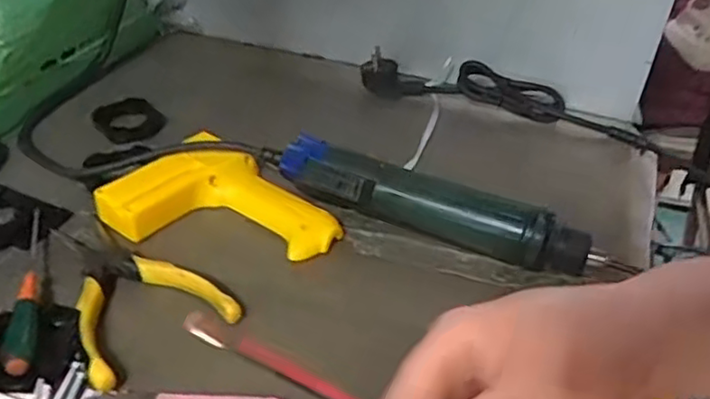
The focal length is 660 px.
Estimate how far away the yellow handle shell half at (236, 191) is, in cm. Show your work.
Edges: (93, 198), (341, 225)
Actual size across the line of sight ≈ 17.6 cm
Size in pixels = √((341 - 93)² + (225 - 198)²) = 249 px
Depth = focal length × actual size / size in pixels = 660 × 17.6 / 249 = 46.7 cm
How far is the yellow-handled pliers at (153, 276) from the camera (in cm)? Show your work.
Edges: (75, 307), (242, 307)
Actual size across the line of sight ≈ 10.5 cm
Size in pixels = 242 - 75 = 167 px
Depth = focal length × actual size / size in pixels = 660 × 10.5 / 167 = 41.5 cm
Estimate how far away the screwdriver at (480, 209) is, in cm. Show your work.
Edges: (279, 159), (640, 270)
Actual size across the line of sight ≈ 26.5 cm
Size in pixels = √((640 - 279)² + (270 - 159)²) = 378 px
Depth = focal length × actual size / size in pixels = 660 × 26.5 / 378 = 46.3 cm
